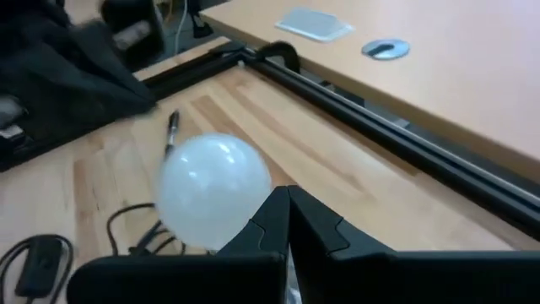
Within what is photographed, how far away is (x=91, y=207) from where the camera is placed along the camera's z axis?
32.9 centimetres

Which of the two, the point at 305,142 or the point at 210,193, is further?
the point at 305,142

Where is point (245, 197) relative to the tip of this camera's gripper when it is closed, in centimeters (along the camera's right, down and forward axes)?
(-2.0, 0.1, 0.8)

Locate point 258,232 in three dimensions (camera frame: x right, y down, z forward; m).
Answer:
(-0.003, 0.020, 0.068)

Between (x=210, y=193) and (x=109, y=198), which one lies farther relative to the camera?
(x=109, y=198)

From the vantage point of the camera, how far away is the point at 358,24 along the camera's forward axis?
56.4 cm

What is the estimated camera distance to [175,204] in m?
0.118

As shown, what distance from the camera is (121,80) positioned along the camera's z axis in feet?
0.575

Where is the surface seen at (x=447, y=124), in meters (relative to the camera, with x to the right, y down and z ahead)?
(0.203, -0.031, 0.312)

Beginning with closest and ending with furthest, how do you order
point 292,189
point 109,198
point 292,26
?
1. point 292,189
2. point 109,198
3. point 292,26

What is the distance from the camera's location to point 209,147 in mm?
123

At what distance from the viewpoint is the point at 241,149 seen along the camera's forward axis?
12.8 centimetres

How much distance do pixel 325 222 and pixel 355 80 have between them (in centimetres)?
37.8

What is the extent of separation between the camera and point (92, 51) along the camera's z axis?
0.175 meters

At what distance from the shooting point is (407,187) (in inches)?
10.49

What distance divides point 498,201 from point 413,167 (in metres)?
0.075

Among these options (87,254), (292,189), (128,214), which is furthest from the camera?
(128,214)

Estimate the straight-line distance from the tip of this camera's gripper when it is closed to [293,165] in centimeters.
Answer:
21.0

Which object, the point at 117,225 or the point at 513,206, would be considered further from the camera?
the point at 117,225

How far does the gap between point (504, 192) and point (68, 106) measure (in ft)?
1.089

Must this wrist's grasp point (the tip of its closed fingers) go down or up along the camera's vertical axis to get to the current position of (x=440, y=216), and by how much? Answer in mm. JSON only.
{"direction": "down", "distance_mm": 38}

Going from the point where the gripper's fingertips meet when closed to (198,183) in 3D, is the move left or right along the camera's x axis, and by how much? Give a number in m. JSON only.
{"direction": "left", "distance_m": 0.040}

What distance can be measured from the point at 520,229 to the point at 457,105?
16.2cm

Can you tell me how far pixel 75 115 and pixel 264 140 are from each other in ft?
0.721

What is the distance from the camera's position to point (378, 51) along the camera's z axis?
0.459 m

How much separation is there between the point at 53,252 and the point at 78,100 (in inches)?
7.75

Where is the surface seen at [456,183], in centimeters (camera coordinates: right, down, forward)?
(17.2, 3.0, 25.0)
